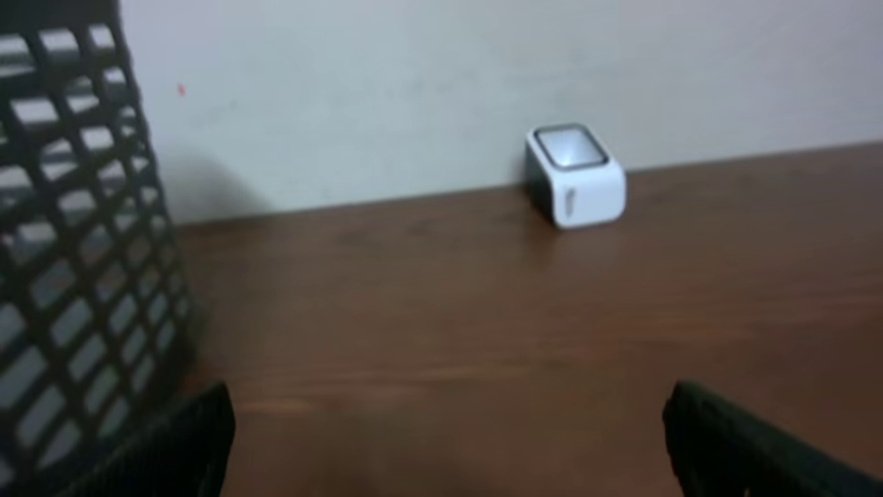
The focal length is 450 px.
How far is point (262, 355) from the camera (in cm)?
36.5
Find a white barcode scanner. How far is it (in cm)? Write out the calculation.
Position in the image: (574, 171)
Edges: (527, 179), (623, 172)
Size in pixels = √((623 − 527)² + (179 − 172)²) = 96 px
Physical size ≈ 11.5 cm
Depth = focal length × physical size ÷ size in pixels = 450 × 11.5 ÷ 96 = 53.9 cm
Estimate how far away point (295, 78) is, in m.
0.530
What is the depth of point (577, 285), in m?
0.421
